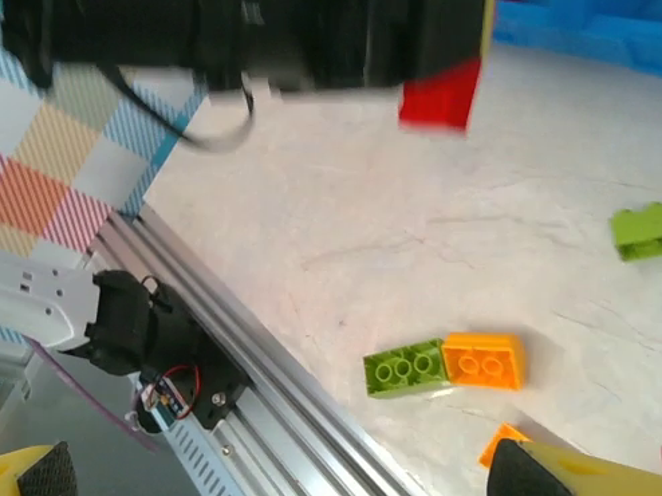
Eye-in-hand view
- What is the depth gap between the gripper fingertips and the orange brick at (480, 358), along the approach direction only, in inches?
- I'd say 8.9 inches.
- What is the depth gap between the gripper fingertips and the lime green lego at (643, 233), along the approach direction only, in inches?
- I'd say 8.7 inches.
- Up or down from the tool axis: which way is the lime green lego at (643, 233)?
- Move the gripper down.
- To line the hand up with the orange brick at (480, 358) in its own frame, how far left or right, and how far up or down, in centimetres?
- It's 13.8 centimetres right and 13.6 centimetres down.
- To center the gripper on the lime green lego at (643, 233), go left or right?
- Right, I think.
